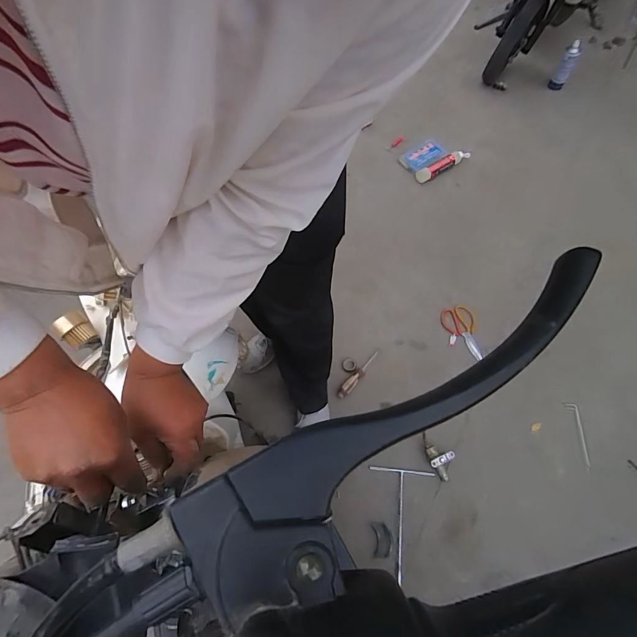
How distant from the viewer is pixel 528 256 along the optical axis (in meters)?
1.27

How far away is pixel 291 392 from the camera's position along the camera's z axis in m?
1.01

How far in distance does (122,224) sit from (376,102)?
0.18 m

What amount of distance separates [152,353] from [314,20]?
299 millimetres

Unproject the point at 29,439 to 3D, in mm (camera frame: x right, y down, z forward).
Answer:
(-214, 90, 267)

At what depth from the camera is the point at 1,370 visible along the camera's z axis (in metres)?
0.25

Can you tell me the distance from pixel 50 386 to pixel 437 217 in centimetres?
144.9

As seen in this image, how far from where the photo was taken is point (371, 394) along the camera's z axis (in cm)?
114.4

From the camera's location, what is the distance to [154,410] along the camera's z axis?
349 mm

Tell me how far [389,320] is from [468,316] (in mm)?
266

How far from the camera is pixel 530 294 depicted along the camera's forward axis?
113.7 centimetres

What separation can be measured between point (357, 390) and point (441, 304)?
0.45 metres

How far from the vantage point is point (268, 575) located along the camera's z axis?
0.09m

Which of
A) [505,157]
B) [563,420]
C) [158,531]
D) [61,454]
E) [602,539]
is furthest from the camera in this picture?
[505,157]

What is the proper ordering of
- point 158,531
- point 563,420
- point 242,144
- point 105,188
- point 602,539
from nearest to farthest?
point 158,531
point 242,144
point 105,188
point 602,539
point 563,420

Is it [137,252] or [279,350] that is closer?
[137,252]

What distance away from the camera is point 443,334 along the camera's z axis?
1.25 m

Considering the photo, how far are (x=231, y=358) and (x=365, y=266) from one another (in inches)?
35.88

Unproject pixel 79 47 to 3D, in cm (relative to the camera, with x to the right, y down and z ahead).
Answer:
(-10.7, -12.1, 17.3)

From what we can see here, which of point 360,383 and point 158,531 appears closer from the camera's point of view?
point 158,531

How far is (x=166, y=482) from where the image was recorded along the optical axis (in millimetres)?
374

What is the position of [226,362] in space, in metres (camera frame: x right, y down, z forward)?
(-0.156, 0.076, 0.621)

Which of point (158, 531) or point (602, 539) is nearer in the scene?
point (158, 531)
